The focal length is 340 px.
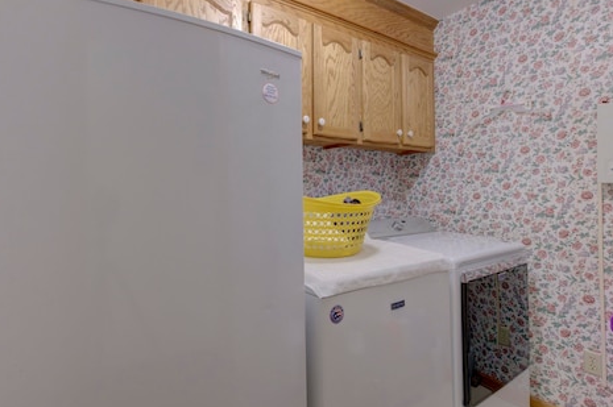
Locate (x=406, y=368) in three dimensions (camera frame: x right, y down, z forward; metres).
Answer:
(0.35, 0.58, 1.25)

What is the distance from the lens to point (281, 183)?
0.85 meters

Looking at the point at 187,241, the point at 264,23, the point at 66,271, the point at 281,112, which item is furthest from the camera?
the point at 264,23

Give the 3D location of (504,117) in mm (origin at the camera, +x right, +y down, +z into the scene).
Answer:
(1192, -525, 2157)

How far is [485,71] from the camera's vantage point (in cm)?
223

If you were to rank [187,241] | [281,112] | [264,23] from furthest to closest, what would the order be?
[264,23] → [281,112] → [187,241]

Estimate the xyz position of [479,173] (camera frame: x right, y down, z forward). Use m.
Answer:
(1.10, -0.20, 2.28)

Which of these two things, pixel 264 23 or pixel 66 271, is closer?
pixel 66 271

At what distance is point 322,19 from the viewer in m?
1.79

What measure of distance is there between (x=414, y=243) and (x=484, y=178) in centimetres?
69

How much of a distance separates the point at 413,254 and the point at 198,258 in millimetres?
985

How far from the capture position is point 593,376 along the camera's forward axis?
1.90 m

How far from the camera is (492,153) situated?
2.21m

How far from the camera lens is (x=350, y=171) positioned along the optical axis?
233 cm

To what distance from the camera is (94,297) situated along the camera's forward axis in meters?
0.58

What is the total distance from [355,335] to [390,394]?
0.30 metres

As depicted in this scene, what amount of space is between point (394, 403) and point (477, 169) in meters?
1.62

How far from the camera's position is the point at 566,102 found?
6.37 ft

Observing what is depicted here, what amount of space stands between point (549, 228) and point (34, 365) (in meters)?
2.34

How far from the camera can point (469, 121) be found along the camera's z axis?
230 cm

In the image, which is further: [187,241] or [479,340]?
[479,340]

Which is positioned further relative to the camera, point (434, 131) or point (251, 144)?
point (434, 131)

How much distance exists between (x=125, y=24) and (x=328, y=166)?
1.68 m
